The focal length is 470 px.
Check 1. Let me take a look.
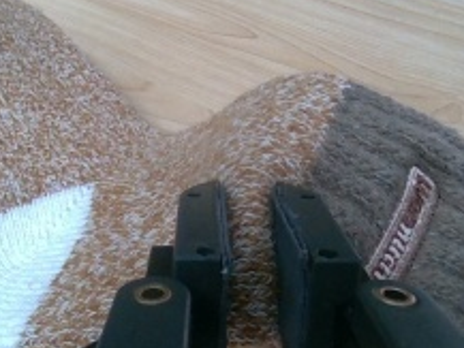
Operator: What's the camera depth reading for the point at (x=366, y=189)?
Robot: Maybe 11.8 centimeters.
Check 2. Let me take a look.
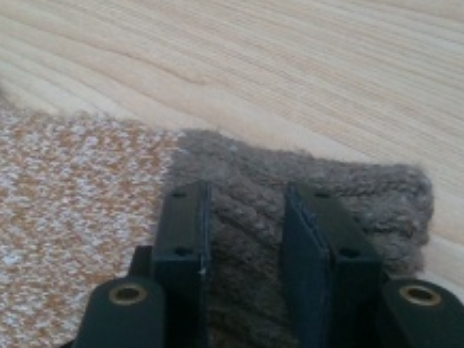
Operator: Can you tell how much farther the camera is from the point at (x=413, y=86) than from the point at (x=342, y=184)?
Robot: My estimate is 6.6 centimeters.
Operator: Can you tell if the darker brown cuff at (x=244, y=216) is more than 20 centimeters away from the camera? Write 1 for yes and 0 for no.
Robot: 0
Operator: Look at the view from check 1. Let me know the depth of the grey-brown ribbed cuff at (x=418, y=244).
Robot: I'd estimate 11.3 centimeters.
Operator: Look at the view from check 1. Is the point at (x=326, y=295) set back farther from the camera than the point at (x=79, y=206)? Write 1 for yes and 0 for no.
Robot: 0
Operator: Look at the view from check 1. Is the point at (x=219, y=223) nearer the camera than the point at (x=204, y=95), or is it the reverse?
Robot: Looks like the point at (x=219, y=223).
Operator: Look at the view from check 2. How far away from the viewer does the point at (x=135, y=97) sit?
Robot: The depth is 18.2 centimeters.
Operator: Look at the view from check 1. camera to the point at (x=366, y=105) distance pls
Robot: Approximately 13.7 centimeters.
